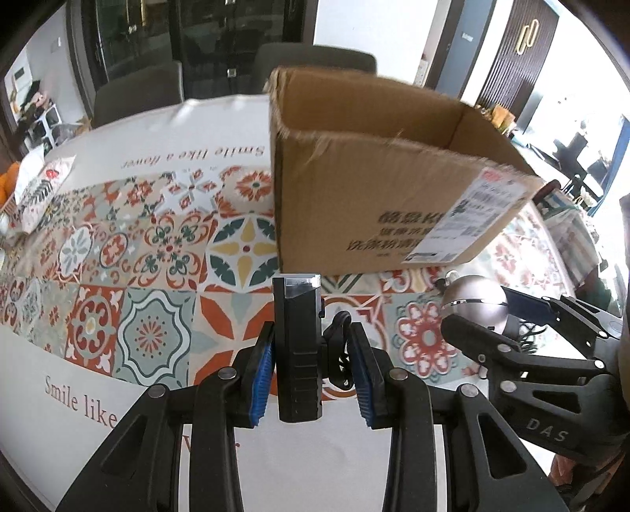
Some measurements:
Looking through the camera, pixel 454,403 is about 6.4 centimeters away.
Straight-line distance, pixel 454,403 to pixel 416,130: 29.2 centimeters.
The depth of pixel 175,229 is 25.4 centimeters.
